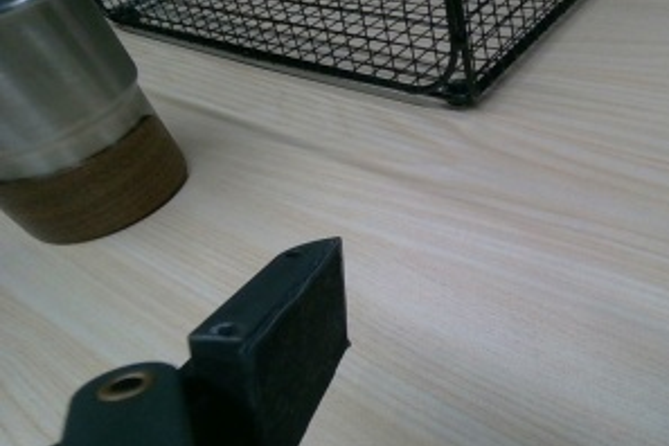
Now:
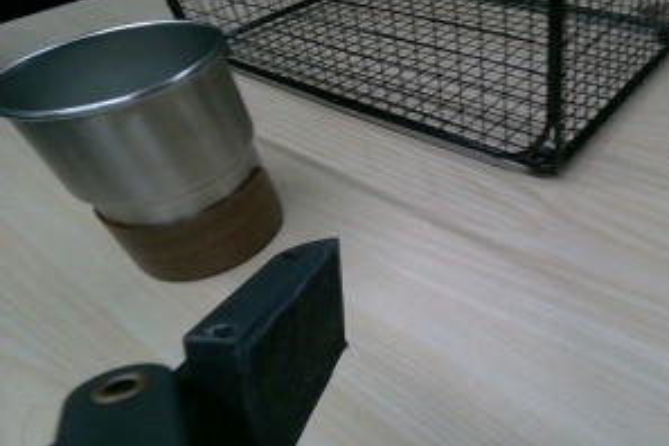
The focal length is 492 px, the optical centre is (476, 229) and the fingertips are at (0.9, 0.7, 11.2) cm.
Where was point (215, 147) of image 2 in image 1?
[84, 86]
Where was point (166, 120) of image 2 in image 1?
[15, 52]
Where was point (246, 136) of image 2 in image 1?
[125, 77]
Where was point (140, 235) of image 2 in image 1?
[15, 191]
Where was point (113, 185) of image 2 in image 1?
out of view
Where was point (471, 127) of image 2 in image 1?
[384, 68]
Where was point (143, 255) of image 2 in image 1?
[22, 215]
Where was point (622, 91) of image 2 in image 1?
[543, 21]
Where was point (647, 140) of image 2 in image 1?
[569, 67]
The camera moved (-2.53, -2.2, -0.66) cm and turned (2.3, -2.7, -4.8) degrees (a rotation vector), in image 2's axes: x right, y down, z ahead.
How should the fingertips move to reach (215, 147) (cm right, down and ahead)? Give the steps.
Same point in image 1: (84, 86)
Lens distortion: small
With the camera's turn undone = (84, 86) rotated by (-2.3, 2.7, 4.8) degrees = (137, 82)
Shift in x = 137 - 215 = -78 px
Pixels from centre = 137 - 476 = -339 px
Depth = (focal length * move right - pixels from centre * move ahead) / shift = (492 * (-2.53) - (-339) * (-0.66)) / (-78) = (-1244.76 - 223.74) / (-78) = -1468.5 / (-78) = 18.8 cm
Right of the camera = (x - centre x) * depth / focal length = (215 - 476) * 18.8 / 492 = -10.0 cm
Down from the camera = (y - centre y) * depth / focal length = (147 - 229) * 18.8 / 492 = -3.1 cm
Offset = (right, down, depth) - fingertips = (-10.0, -3.1, 18.8) - (0.9, 0.7, 11.2) = (-10.9, -3.8, 7.6) cm
Between the fingers? no
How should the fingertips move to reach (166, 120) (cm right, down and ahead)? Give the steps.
Same point in image 1: (15, 52)
Lens distortion: small
With the camera's turn undone = (15, 52) rotated by (-2.3, 2.7, 4.8) degrees = (77, 46)
Shift in x = 77 - 166 = -89 px
Pixels from centre = 77 - 476 = -399 px
Depth = (focal length * move right - pixels from centre * move ahead) / shift = (492 * (-2.53) - (-399) * (-0.66)) / (-89) = (-1244.76 - 263.34) / (-89) = -1508.1 / (-89) = 16.9 cm
Right of the camera: about -10.8 cm
Down from the camera: about -3.8 cm
Offset = (right, down, depth) - fingertips = (-10.8, -3.8, 16.9) - (0.9, 0.7, 11.2) = (-11.7, -4.5, 5.7) cm
Between the fingers? no
